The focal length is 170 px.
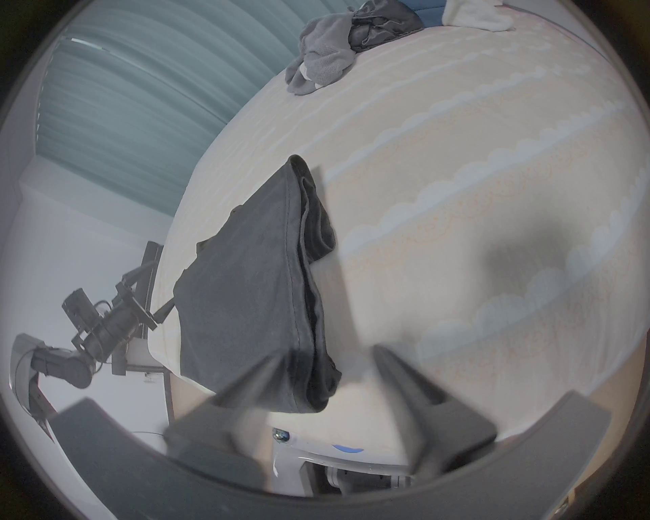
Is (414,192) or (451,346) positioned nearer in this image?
(451,346)

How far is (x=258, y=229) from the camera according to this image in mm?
188

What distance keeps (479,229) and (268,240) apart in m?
0.171

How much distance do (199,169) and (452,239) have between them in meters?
1.217

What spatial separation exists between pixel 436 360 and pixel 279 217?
168 mm

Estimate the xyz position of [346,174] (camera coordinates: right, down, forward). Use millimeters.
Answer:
(19, -74, 142)

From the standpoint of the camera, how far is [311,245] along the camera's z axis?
143mm

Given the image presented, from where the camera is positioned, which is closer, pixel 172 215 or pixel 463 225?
pixel 463 225

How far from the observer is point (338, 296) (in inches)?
4.51

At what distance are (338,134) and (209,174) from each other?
1.912ft

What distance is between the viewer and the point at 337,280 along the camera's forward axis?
4.66 inches

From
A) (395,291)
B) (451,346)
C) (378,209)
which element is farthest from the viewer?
(378,209)

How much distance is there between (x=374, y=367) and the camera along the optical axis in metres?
0.088

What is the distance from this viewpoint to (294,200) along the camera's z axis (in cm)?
16.2

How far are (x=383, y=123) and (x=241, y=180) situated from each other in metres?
0.253

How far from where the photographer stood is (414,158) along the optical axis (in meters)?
0.109

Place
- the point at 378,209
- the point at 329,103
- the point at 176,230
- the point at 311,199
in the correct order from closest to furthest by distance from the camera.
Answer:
the point at 378,209 → the point at 311,199 → the point at 329,103 → the point at 176,230

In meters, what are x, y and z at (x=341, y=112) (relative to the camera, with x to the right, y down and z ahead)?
(0.021, -0.183, 0.176)

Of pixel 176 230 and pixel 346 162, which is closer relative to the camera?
pixel 346 162

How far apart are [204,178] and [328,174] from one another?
672mm

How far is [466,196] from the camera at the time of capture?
0.271 feet

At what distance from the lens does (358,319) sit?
0.336ft

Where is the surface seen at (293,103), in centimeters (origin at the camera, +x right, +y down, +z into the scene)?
(-6.3, -32.2, 28.2)
